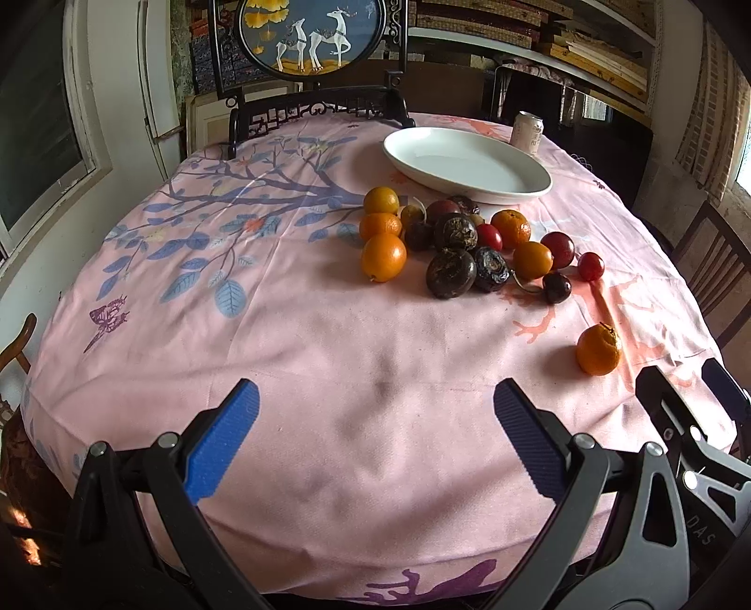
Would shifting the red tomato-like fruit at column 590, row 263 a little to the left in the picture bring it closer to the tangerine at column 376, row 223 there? Yes
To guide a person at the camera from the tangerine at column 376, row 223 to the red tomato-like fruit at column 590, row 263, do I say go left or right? Right
